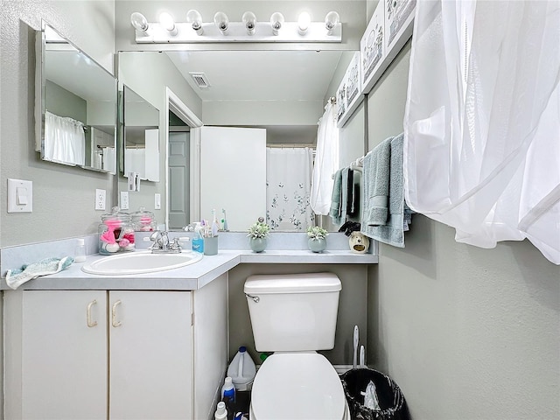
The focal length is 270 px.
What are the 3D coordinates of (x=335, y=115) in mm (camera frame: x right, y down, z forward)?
(340, -581, 1644)

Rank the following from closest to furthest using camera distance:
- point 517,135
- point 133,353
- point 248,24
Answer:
point 517,135 < point 133,353 < point 248,24

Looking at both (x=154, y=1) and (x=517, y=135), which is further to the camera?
(x=154, y=1)

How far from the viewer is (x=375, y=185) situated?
108cm

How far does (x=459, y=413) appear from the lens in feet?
2.48

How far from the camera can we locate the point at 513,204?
1.59 ft

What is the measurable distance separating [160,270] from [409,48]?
1.24m

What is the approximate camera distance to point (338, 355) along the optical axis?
1602 millimetres

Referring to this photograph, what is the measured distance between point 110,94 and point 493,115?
5.63ft

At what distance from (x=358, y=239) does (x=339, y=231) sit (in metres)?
0.13

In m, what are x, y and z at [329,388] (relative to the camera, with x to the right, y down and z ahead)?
(0.19, 0.69, 1.04)

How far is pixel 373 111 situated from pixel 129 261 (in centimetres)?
144

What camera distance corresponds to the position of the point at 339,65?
5.35 ft

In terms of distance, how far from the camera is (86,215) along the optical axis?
1349mm

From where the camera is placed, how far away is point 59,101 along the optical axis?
1.17 meters

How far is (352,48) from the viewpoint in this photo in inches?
62.4

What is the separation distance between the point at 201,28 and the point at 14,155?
113 cm

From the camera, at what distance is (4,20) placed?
96 centimetres

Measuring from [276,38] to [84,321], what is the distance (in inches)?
65.3

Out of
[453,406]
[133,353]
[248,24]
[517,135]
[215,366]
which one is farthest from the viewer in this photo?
[248,24]

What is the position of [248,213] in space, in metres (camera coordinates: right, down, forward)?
(-0.19, 0.02, 1.60)

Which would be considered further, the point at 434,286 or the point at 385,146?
the point at 385,146
